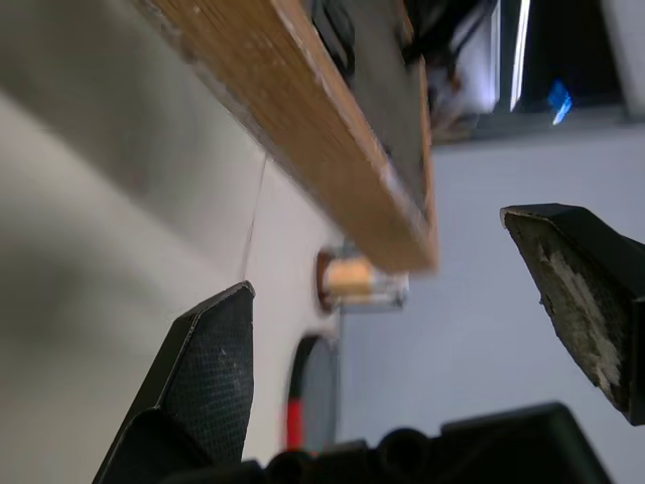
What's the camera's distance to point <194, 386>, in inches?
3.0 in.
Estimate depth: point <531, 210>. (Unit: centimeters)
9.0 cm.
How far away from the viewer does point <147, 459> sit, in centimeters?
6.4 cm.
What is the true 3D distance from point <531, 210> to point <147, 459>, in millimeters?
92 mm.
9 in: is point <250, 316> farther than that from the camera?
Nope.
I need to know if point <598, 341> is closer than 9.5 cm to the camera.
Yep.
